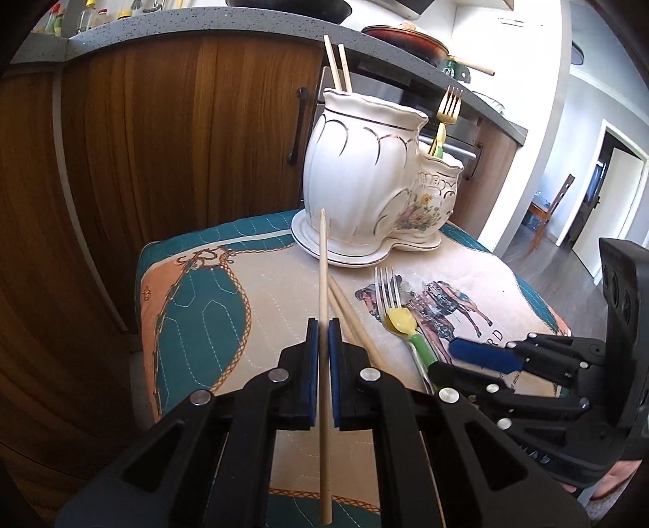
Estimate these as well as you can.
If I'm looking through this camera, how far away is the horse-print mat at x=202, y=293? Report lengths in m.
The horse-print mat at x=202, y=293 sits about 0.176 meters away.

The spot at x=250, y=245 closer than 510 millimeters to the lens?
yes

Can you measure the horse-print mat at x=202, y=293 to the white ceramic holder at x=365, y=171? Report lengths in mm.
Just about 149 millimeters.

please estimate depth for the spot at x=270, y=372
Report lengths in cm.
The camera is 8.0 centimeters from the spot at x=270, y=372.

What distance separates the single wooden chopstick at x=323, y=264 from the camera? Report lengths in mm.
Close to 153 millimeters.

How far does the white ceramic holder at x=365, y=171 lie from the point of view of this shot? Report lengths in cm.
About 16.1 centimeters from the camera.

